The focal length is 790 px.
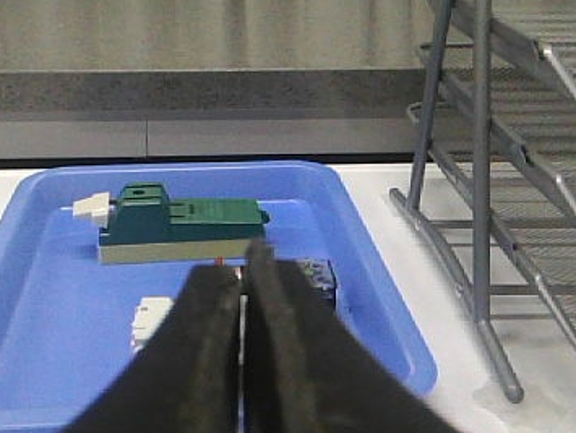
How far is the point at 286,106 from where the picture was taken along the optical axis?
740 millimetres

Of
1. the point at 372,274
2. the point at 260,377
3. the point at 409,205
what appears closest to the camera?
the point at 260,377

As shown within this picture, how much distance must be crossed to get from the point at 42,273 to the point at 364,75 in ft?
1.120

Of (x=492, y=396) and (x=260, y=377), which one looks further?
(x=492, y=396)

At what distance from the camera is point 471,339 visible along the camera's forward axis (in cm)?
50.8

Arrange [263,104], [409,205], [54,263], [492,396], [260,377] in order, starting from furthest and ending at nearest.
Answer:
[263,104] → [409,205] → [54,263] → [492,396] → [260,377]

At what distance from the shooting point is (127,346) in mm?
483

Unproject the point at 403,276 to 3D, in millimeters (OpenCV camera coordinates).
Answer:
(81, 42, 577)

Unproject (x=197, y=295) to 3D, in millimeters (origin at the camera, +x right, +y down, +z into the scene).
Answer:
(-13, 11, 111)

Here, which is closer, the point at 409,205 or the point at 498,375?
the point at 498,375

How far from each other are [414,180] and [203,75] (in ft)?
0.726

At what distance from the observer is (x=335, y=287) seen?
50.5 cm

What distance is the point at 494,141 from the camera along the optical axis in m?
0.510

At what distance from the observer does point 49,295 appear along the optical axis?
530 millimetres

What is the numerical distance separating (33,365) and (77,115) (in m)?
0.323

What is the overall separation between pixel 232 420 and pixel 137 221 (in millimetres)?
475

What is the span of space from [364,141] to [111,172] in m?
0.248

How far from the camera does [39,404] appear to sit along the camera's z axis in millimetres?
432

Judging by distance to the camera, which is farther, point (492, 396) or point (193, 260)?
point (193, 260)

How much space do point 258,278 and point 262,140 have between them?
2.124ft

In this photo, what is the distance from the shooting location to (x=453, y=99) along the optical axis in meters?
0.563

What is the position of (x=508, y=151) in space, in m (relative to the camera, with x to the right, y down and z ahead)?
(0.122, -0.037, 0.450)

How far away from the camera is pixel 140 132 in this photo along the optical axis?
2.432 ft
